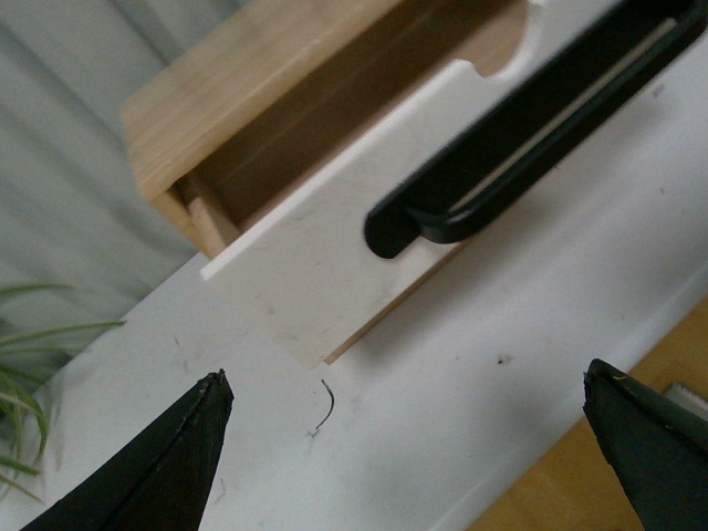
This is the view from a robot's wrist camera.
Ranking the spot at (321, 334) and the spot at (471, 315) by depth, the farther comes out as the spot at (471, 315).
Seen from the camera, the spot at (306, 468) lies at a depth of 0.324 meters.
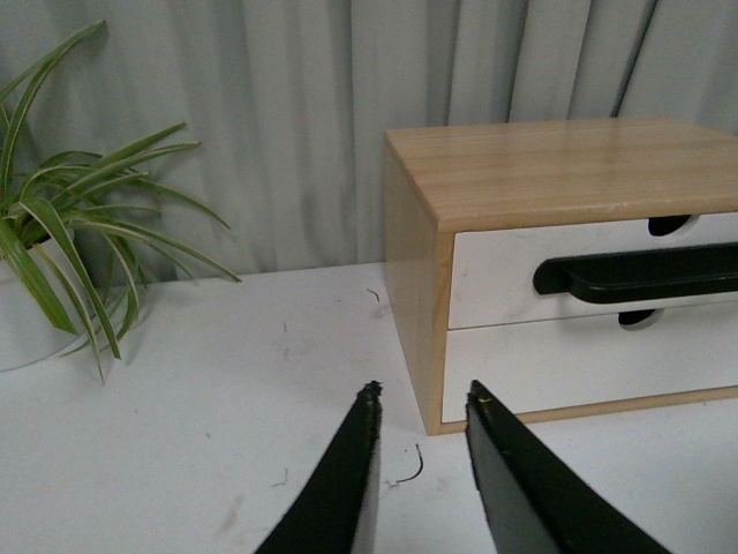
Seen from the camera, the spot at (30, 178) lies at a depth of 0.485 meters.
